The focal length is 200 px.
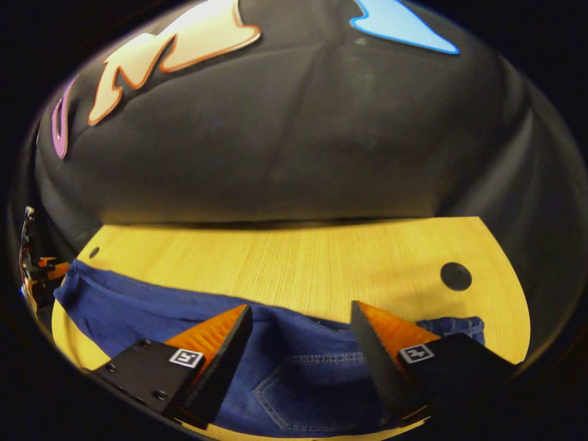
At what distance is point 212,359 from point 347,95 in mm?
279

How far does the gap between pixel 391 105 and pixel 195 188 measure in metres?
0.315

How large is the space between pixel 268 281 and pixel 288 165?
7.12 inches

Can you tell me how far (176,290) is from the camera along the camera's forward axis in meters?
0.241

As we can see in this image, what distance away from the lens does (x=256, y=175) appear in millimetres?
263

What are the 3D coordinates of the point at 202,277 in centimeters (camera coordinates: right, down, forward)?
(-14.8, 10.2, 27.9)

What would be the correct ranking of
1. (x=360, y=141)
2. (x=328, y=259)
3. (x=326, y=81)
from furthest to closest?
(x=328, y=259) → (x=360, y=141) → (x=326, y=81)

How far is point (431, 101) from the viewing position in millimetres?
155

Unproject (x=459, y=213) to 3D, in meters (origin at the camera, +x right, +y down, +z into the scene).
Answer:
(0.328, -0.019, 0.286)

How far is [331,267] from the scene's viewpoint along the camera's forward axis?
0.863 ft

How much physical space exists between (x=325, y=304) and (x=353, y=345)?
0.235 feet

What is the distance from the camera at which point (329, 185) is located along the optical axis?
0.863 ft

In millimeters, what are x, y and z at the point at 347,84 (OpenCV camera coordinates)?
(58, -175, 163)

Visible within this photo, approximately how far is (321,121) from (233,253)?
263mm

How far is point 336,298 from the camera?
0.221 m

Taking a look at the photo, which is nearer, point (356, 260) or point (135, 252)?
point (356, 260)

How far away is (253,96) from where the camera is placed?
184mm

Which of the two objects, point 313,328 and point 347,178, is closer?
point 313,328

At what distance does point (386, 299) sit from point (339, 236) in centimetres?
14.4

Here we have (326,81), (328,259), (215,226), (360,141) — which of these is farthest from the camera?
(215,226)

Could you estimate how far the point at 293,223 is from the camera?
0.361 metres

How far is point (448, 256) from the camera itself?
229 millimetres

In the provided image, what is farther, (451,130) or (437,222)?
(437,222)
